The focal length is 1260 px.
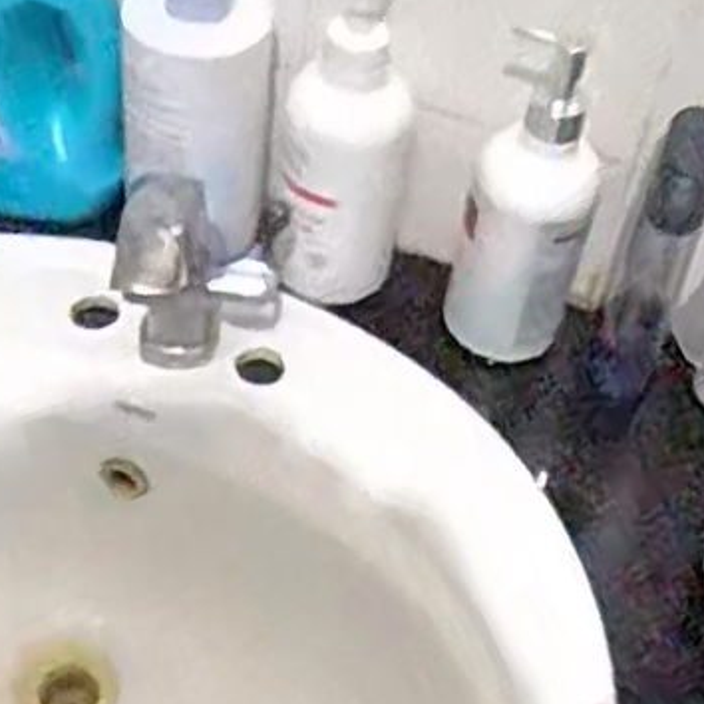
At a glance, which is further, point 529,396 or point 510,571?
point 529,396

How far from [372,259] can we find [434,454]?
14.8cm

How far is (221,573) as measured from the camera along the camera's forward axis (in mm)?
686

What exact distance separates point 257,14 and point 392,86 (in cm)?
8.8

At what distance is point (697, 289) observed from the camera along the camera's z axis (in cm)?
69.0

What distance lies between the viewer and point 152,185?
1.917ft

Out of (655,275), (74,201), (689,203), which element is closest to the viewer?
(689,203)

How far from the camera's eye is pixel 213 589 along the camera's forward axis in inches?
26.99

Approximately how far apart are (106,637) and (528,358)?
11.10 inches

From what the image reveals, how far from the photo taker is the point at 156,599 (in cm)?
69.0

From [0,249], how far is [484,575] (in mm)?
332

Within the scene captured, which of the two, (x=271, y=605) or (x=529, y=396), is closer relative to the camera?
(x=271, y=605)

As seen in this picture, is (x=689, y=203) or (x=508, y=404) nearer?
(x=689, y=203)

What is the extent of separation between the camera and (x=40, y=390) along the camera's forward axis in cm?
69.6

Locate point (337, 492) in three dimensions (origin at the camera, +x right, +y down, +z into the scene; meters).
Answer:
(-0.008, 0.074, 0.677)

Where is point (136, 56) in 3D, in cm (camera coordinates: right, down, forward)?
(-11.4, -15.6, 65.5)

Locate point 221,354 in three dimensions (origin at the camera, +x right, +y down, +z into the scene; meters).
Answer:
(-0.072, 0.002, 0.697)

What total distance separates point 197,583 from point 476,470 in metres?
0.163

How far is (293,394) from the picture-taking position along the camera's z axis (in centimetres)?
69.3

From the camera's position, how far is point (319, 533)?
675 mm

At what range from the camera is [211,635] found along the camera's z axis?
26.95 inches

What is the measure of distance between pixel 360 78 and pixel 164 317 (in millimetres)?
169

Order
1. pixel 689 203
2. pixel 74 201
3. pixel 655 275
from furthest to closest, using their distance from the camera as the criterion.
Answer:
1. pixel 74 201
2. pixel 655 275
3. pixel 689 203
